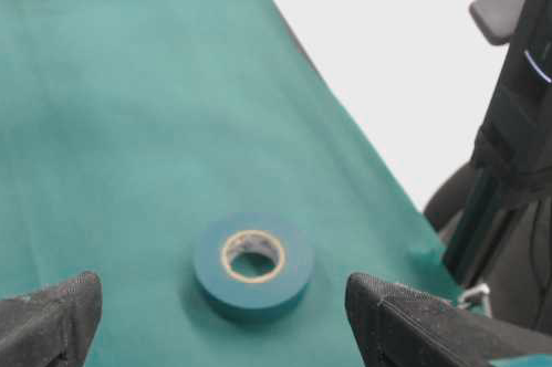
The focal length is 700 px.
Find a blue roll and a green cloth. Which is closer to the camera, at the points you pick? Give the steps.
Blue roll: pixel (242, 297), depth ≈ 40.8 cm
Green cloth: pixel (58, 137), depth ≈ 50.3 cm
Comparison: 40.8 < 50.3
Closer: blue roll
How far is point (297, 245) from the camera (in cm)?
42.9
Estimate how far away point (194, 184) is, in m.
0.479
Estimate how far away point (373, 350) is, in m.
0.148
